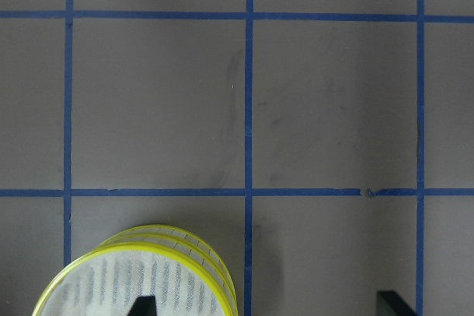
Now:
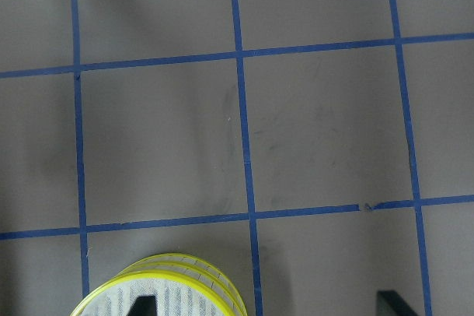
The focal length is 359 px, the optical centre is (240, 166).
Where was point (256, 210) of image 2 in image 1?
[253, 186]
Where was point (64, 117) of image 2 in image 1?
[51, 68]
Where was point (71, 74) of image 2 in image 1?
[63, 20]
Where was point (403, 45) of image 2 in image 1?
[426, 23]
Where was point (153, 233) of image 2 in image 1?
[142, 202]
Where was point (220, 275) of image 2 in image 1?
[210, 251]
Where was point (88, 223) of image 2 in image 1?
[73, 186]
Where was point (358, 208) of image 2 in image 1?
[359, 193]
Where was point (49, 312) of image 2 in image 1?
[26, 276]
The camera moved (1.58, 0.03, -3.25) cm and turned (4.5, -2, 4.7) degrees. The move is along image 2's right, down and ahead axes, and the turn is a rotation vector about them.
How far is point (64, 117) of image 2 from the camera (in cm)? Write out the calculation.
Same point in image 1: (51, 68)
Lens distortion: small
Corrected for the turn = (51, 68) rotated by (-4.5, 2, -4.7) degrees = (64, 114)
Shift in y = 114 - 117 = -3 px, too small to triangulate
Depth by eye ~ 53.1 cm
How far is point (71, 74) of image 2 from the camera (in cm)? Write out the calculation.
Same point in image 1: (63, 20)
Lens distortion: small
Corrected for the turn = (63, 20) rotated by (-4.5, 2, -4.7) degrees = (73, 68)
Shift in y = 68 - 74 = -6 px, too small to triangulate
Depth by eye ~ 53.5 cm
